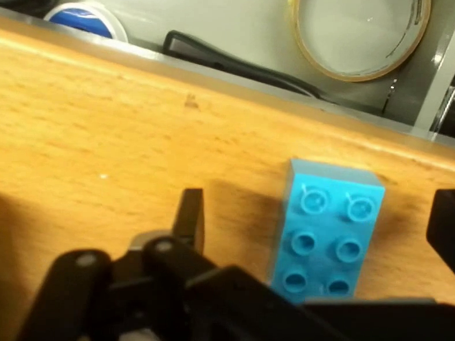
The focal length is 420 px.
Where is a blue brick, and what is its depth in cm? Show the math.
Pixel: (327, 237)
Endpoints: (279, 227), (369, 243)
Size in the image = √((369 − 279)² + (243 − 227)²) = 91 px
Real size ≈ 3.6 cm
Distance = focal length × real size ÷ size in the image = 420 × 3.6 ÷ 91 = 16.6 cm
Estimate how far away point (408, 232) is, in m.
0.187
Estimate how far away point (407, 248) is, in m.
0.190
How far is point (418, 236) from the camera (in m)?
0.188
